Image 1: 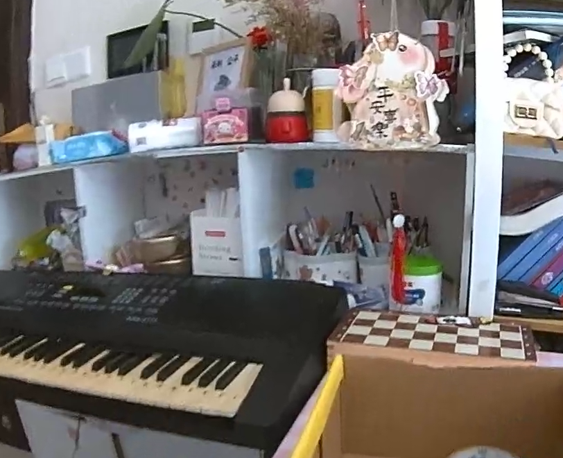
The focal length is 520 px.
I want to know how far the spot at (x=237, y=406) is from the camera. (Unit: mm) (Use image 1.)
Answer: roughly 599 millimetres
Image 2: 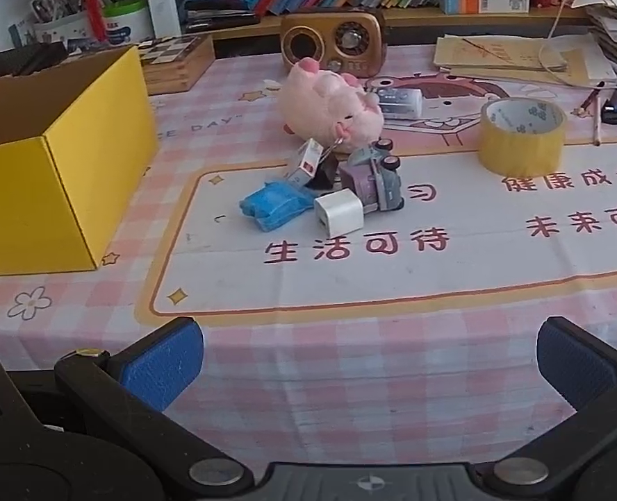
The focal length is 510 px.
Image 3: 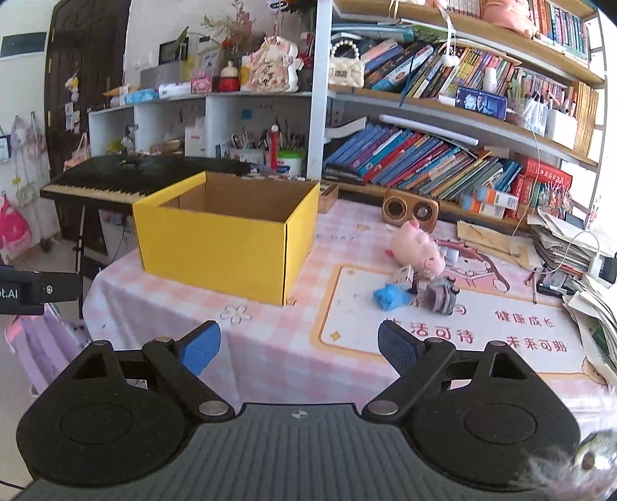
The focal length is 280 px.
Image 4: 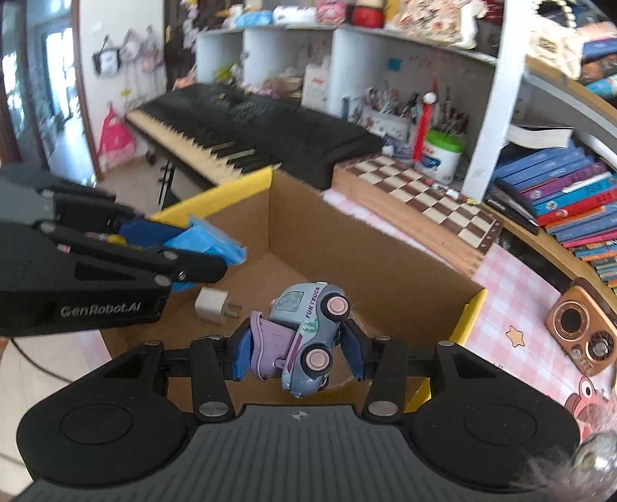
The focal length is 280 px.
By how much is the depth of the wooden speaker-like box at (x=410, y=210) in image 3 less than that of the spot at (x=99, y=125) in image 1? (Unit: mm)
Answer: 589 millimetres
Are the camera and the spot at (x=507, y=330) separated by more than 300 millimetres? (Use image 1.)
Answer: yes
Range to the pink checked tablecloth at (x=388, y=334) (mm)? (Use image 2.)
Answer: roughly 310 millimetres
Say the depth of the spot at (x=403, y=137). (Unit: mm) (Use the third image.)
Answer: roughly 770 millimetres
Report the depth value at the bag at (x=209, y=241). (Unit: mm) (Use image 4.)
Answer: roughly 166 millimetres
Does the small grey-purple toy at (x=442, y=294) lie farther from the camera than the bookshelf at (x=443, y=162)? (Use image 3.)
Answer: no
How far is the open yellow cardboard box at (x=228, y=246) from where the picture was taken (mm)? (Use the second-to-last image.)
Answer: roughly 356 millimetres
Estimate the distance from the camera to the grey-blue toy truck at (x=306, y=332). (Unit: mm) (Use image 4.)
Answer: roughly 122 millimetres
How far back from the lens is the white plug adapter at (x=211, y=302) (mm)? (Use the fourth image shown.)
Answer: roughly 269 millimetres
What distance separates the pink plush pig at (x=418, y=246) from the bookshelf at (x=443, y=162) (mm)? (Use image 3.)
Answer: roughly 475 millimetres
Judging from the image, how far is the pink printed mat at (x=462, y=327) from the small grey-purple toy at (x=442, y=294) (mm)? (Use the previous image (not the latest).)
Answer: roughly 59 millimetres
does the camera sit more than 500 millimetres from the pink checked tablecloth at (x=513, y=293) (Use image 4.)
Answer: no
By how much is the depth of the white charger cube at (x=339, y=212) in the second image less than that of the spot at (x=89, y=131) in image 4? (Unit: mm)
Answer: 1323 millimetres
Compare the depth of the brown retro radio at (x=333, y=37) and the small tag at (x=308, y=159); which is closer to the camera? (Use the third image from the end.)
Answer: the small tag
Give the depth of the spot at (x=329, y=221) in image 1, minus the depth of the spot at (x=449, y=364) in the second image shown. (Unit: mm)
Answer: 752 millimetres
